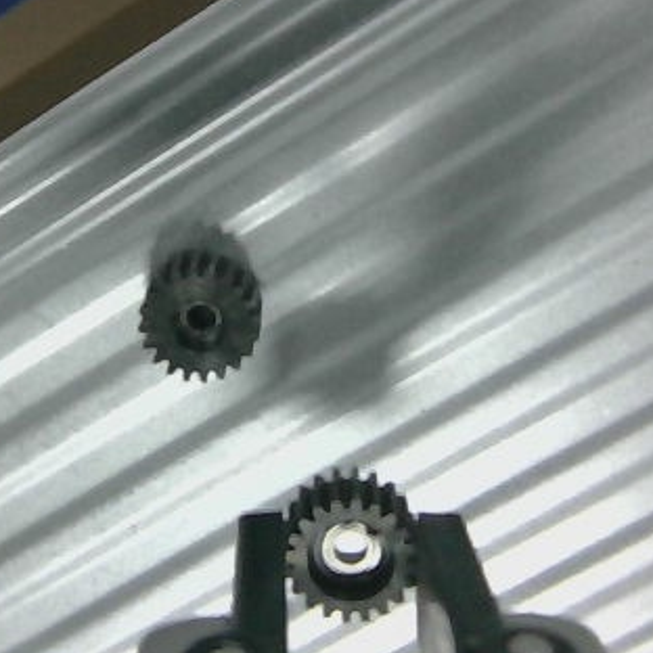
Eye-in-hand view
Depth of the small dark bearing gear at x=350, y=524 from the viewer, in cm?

I'd say 15.4 centimetres.

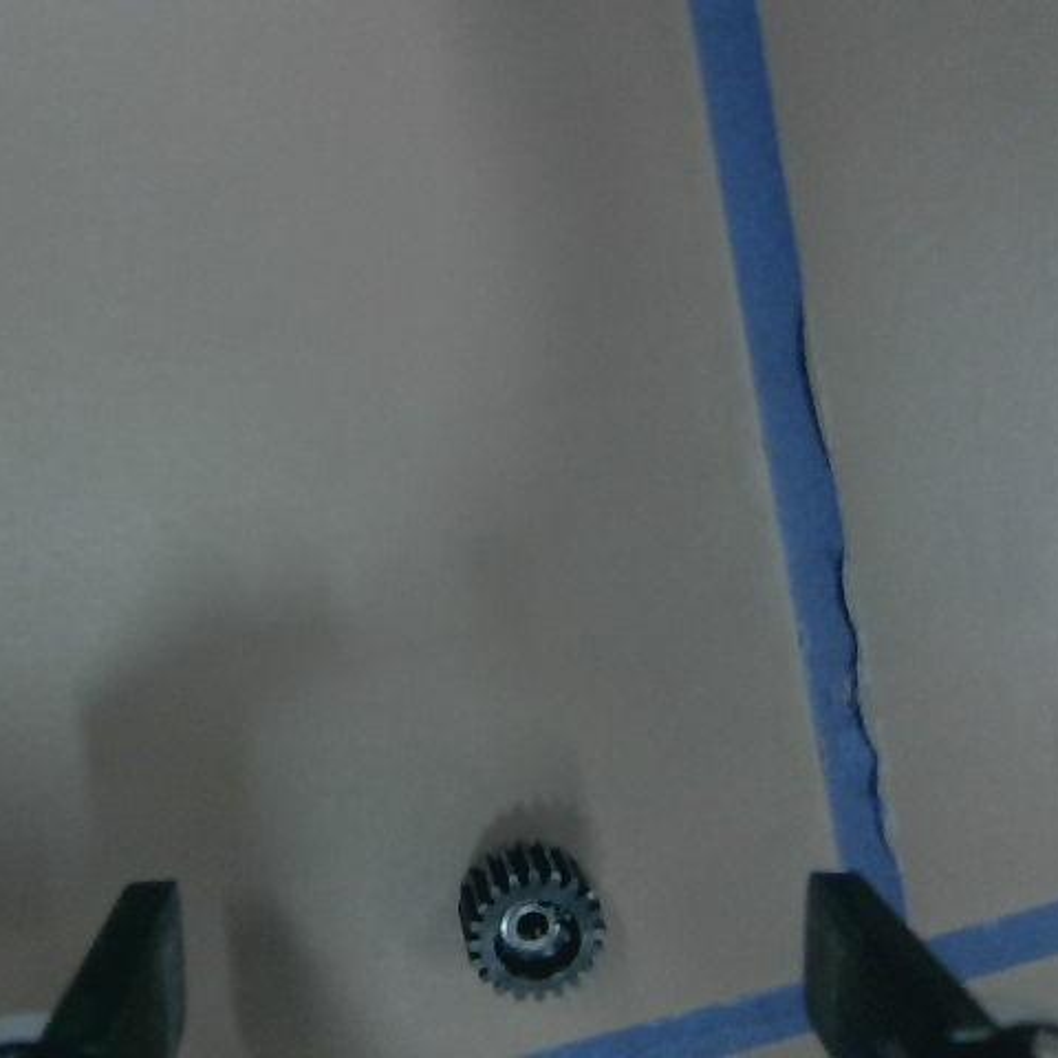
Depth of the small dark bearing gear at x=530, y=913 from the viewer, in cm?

I'd say 15.9 centimetres.

